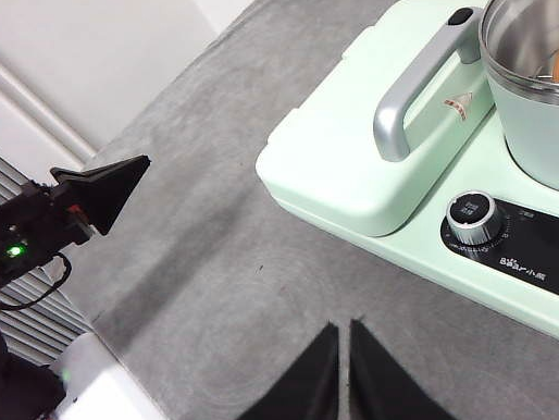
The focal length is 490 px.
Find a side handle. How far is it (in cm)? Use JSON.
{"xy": [457, 35], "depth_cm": 36.3}
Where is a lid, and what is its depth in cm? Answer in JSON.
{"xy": [322, 168], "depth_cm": 40.2}
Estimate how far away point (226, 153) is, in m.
0.645
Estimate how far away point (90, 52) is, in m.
1.366
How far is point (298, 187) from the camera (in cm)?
40.5
